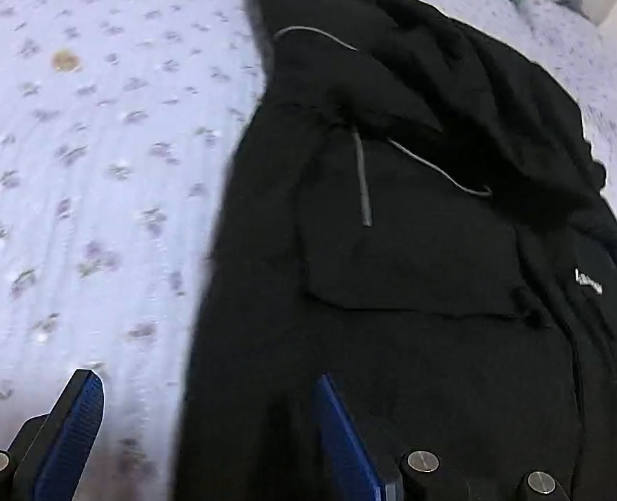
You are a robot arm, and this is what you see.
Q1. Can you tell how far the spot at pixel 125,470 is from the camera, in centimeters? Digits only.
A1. 13.1

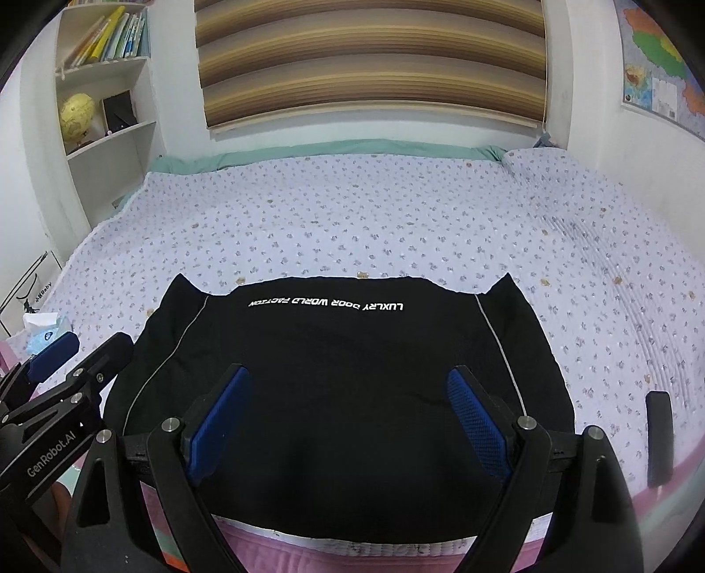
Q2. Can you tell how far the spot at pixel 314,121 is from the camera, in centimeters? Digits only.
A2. 89.2

